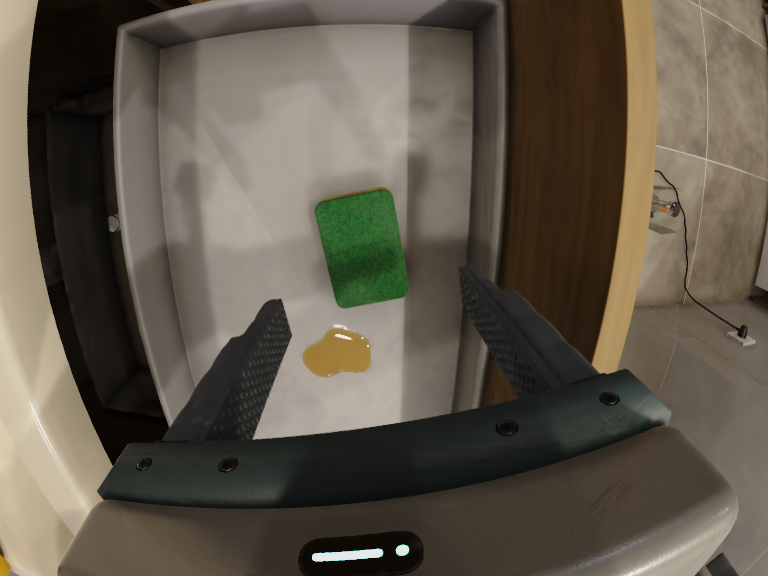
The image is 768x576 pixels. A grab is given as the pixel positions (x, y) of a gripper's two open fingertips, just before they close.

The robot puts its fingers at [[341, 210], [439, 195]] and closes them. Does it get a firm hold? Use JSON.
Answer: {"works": false, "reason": "finger_hits_object"}

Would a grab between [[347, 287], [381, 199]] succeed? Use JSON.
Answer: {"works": false, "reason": "too_narrow"}

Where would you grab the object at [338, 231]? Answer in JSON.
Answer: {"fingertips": [[316, 254], [411, 235]]}

